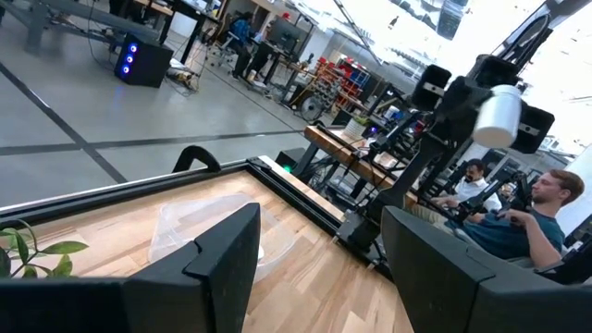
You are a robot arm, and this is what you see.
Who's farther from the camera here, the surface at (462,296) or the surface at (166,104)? surface at (166,104)
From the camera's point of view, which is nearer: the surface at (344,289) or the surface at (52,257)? surface at (52,257)
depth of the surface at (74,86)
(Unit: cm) 271.2
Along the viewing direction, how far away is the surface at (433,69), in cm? 44.7
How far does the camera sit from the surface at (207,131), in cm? 339.8
